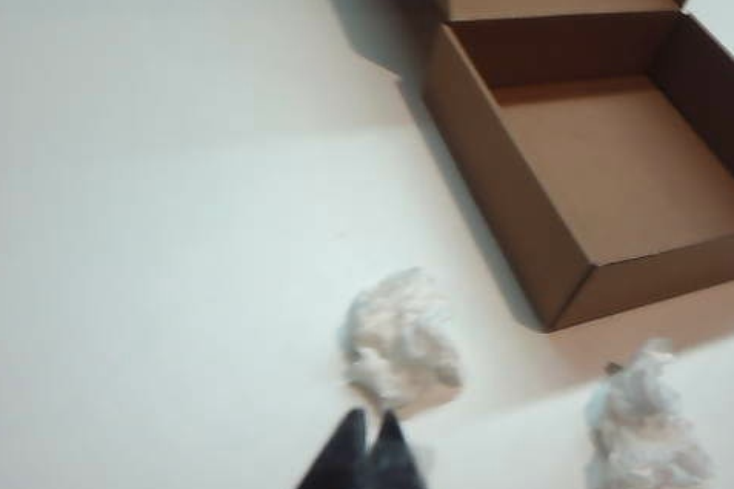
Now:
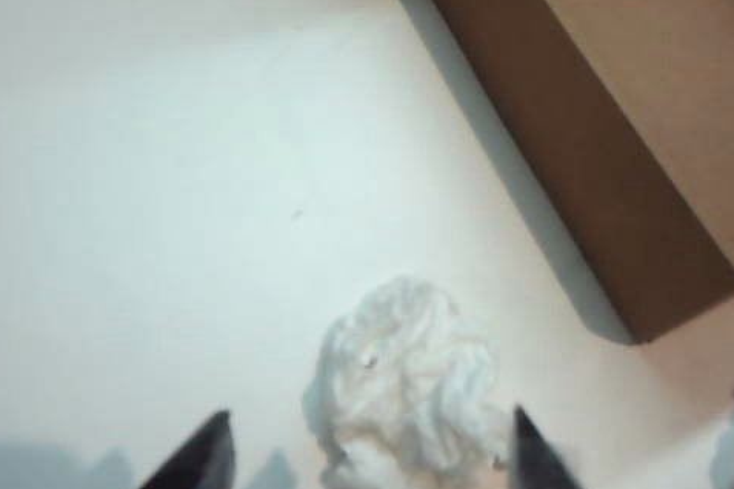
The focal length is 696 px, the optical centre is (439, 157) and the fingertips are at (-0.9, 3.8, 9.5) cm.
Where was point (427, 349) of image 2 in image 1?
[413, 299]
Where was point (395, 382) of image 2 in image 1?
[392, 315]
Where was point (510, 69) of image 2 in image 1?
[478, 164]
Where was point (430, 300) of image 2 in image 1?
[416, 276]
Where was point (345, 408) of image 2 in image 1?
[361, 324]
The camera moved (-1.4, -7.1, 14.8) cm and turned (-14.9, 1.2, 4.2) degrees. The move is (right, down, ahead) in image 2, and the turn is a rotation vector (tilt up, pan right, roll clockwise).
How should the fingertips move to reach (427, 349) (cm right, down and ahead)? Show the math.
In image 1: (413, 299)
Lens distortion: small
With the camera's turn undone = (413, 299) rotated by (14.9, -1.2, -4.2) degrees = (403, 118)
Parallax in y = 118 − 349 = -231 px
Pixels from centre = 118 − 157 = -39 px
Depth = (focal length × move down − pixels from centre × move ahead) ÷ parallax = (696 × (-7.1) − (-39) × 14.8) ÷ (-231) = (-4941.6 − (-577.2)) ÷ (-231) = -4364.4 ÷ (-231) = 18.9 cm
Right of the camera = (x − centre x) × depth ÷ focal length = (427 − 439) × 18.9 ÷ 696 = -0.3 cm
Down from the camera = (y − centre y) × depth ÷ focal length = (349 − 157) × 18.9 ÷ 696 = 5.2 cm
From the fingertips = (right, down, depth) − fingertips = (-0.3, 5.2, 18.9) − (-0.9, 3.8, 9.5) = (0.6, 1.4, 9.4) cm
If I closed now, would that point be between the fingertips? no
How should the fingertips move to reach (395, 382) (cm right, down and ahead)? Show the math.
In image 1: (392, 315)
Lens distortion: small
With the camera's turn undone = (392, 315) rotated by (14.9, -1.2, -4.2) degrees = (383, 135)
Parallax in y = 135 − 382 = -247 px
Pixels from centre = 135 − 157 = -22 px
Depth = (focal length × move down − pixels from centre × move ahead) ÷ parallax = (696 × (-7.1) − (-22) × 14.8) ÷ (-247) = (-4941.6 − (-325.6)) ÷ (-247) = -4616 ÷ (-247) = 18.7 cm
Right of the camera = (x − centre x) × depth ÷ focal length = (395 − 439) × 18.7 ÷ 696 = -1.2 cm
Down from the camera = (y − centre y) × depth ÷ focal length = (382 − 157) × 18.7 ÷ 696 = 6.0 cm
From the fingertips = (right, down, depth) − fingertips = (-1.2, 6.0, 18.7) − (-0.9, 3.8, 9.5) = (-0.3, 2.2, 9.2) cm
If I closed now, would that point be between the fingertips? no
